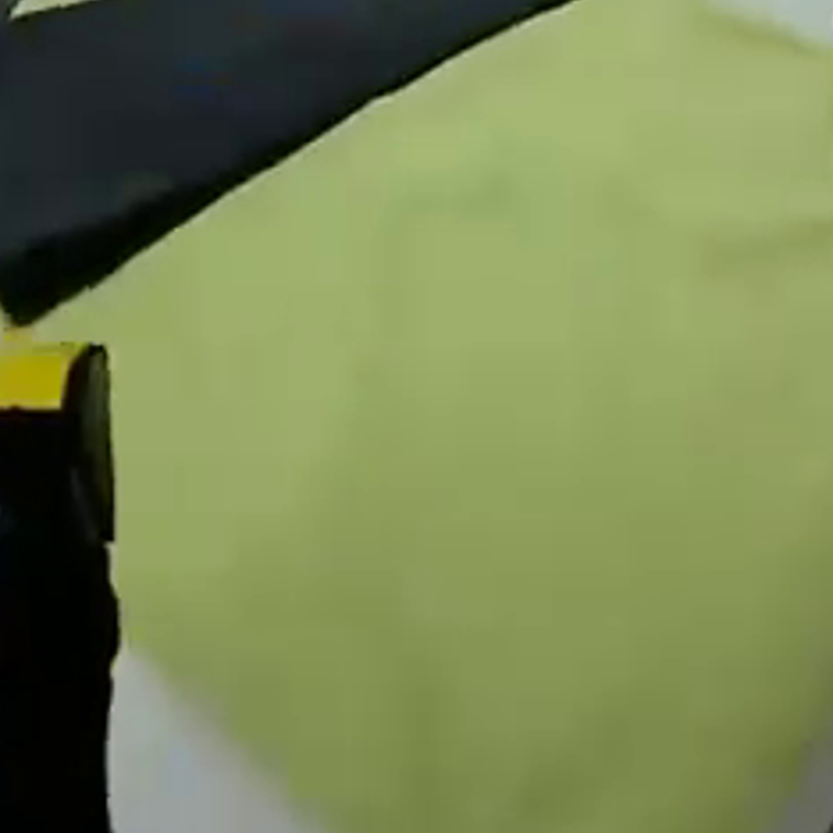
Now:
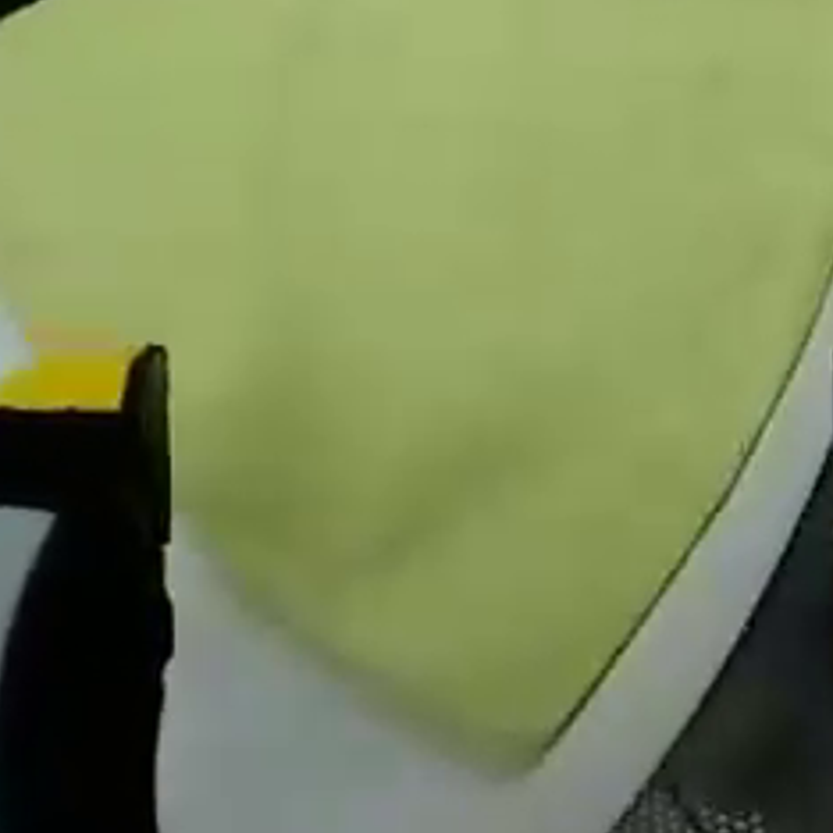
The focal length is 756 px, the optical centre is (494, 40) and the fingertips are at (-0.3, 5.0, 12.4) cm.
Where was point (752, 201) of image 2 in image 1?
[832, 491]
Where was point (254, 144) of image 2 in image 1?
[351, 473]
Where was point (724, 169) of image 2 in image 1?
[806, 462]
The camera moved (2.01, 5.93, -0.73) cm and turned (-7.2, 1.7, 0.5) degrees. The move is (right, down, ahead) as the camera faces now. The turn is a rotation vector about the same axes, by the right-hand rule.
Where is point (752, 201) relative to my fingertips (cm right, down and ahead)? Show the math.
Match in image 1: (832, 491)
Lens distortion: too large to triangulate
Estimated depth ~ 19.2 cm
Right of the camera ~ 7.0 cm
Down from the camera ~ 4.3 cm
Offset = (right, down, depth) - fingertips = (7.0, 4.3, 19.2) - (-0.3, 5.0, 12.4) = (7.3, -0.7, 6.8) cm
Between the fingers? no
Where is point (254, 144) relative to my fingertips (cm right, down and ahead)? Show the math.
Match in image 1: (351, 473)
Lens distortion: too large to triangulate
Estimated depth ~ 17.9 cm
Right of the camera ~ -5.9 cm
Down from the camera ~ 2.6 cm
Offset = (right, down, depth) - fingertips = (-5.9, 2.6, 17.9) - (-0.3, 5.0, 12.4) = (-5.6, -2.4, 5.5) cm
Between the fingers? no
